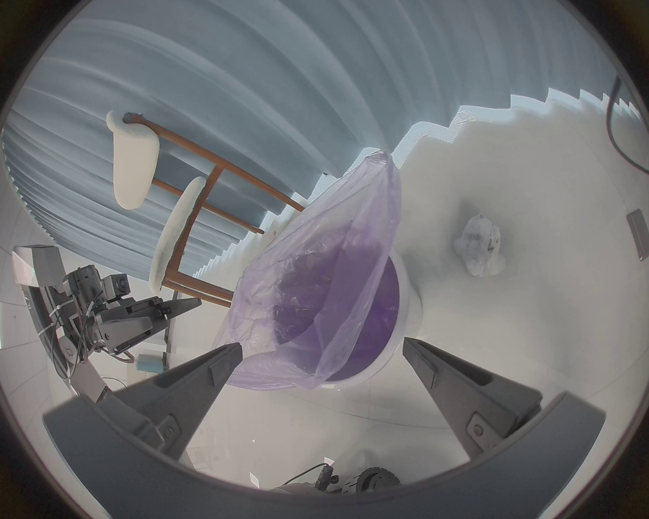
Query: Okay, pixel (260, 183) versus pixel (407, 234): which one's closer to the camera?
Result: pixel (407, 234)
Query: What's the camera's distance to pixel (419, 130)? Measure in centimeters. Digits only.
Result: 45.0
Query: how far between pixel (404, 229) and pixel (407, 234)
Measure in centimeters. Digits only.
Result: 1.8
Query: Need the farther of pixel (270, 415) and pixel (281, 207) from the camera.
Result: pixel (281, 207)
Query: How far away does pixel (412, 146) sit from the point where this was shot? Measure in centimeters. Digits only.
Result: 45.7
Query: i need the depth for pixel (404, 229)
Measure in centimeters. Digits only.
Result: 40.3
